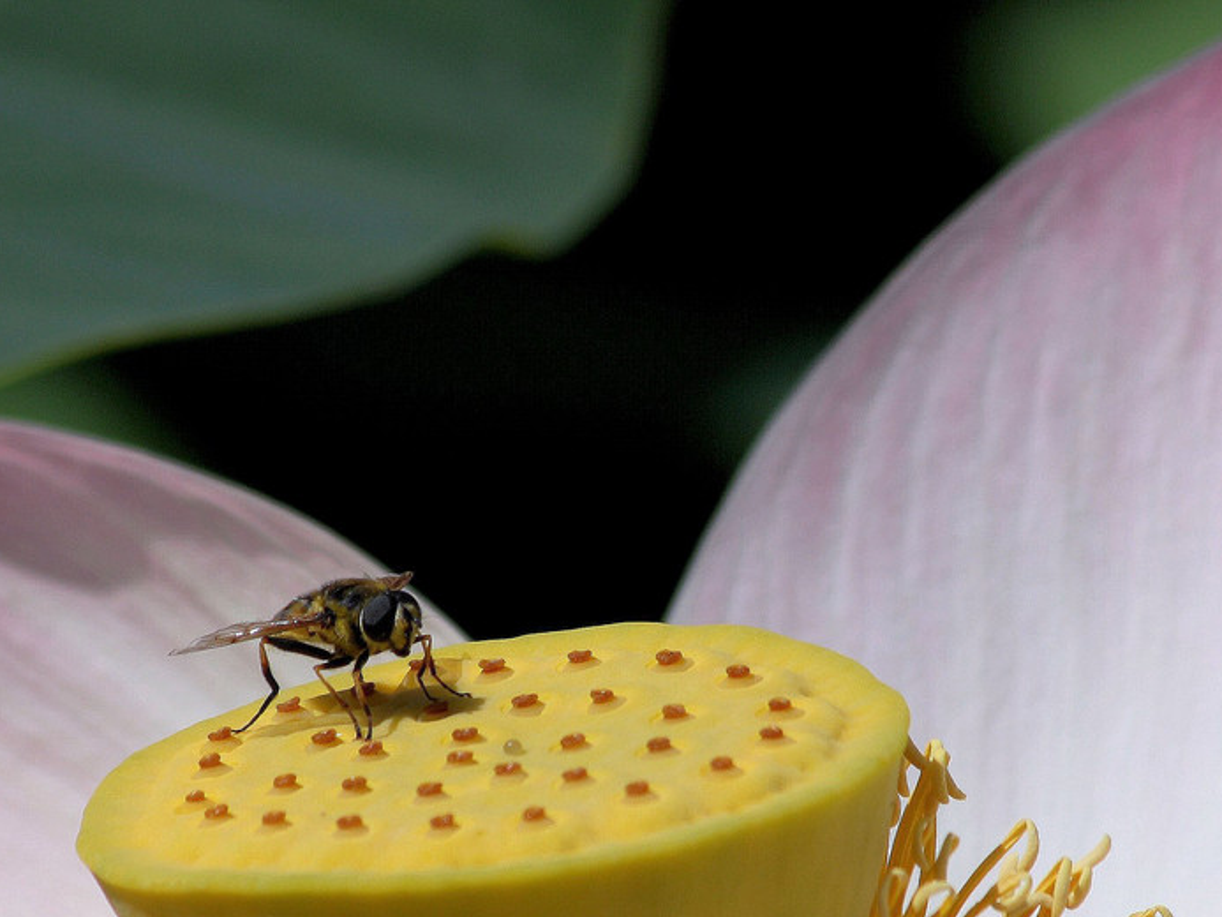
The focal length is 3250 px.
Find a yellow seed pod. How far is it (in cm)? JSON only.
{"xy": [508, 864], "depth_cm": 13.5}
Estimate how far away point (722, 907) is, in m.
0.138
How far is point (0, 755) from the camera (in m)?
0.189
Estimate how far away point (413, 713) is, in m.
0.152
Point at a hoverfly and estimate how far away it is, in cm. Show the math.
Location: (341, 637)
Edge pixels: (175, 648), (425, 633)
Size in pixels = sqrt((425 - 175)**2 + (648 - 633)**2) = 250 px
Actual size ~ 1.2 cm
Distance = focal length * actual size / size in pixels = 3250 * 1.2 / 250 = 15.6 cm
